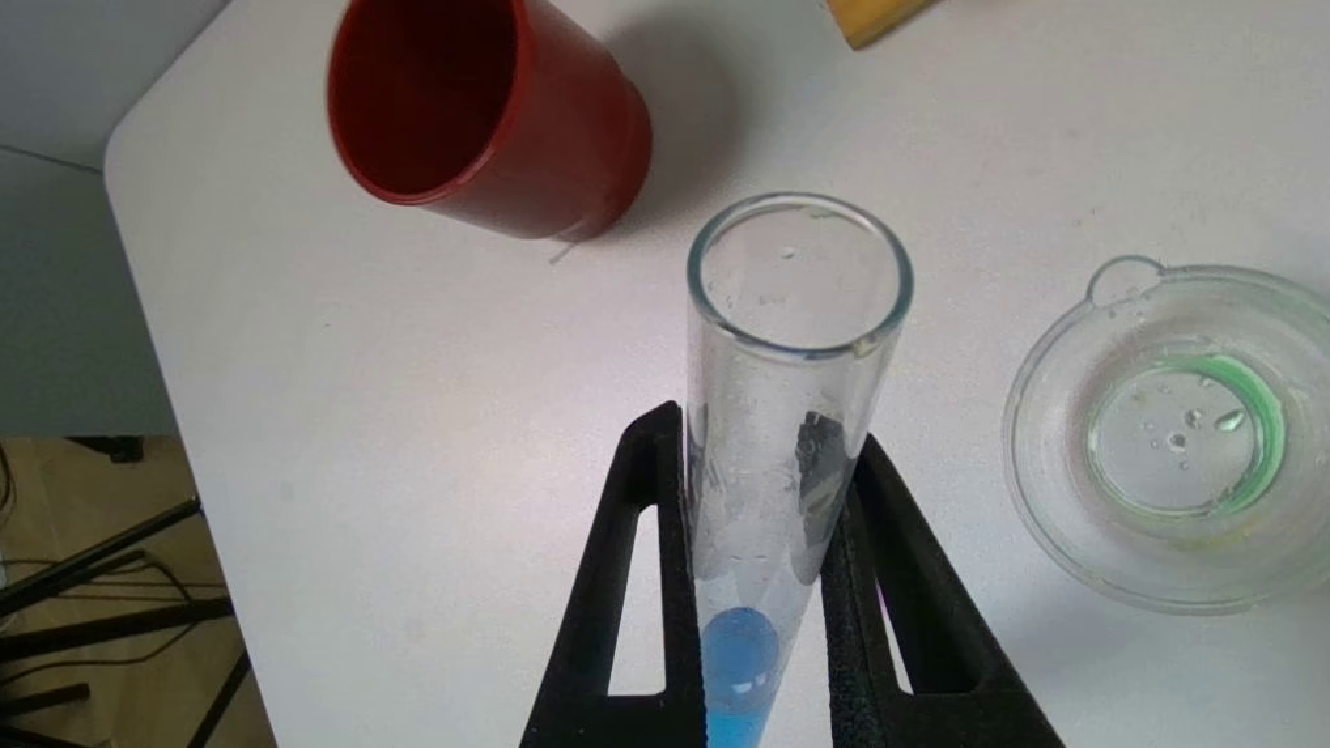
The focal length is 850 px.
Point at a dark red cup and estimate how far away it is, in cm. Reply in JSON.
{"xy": [514, 109], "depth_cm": 24.4}
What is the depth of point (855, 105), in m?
0.293
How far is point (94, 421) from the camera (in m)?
0.836
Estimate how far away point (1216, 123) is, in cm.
24.5
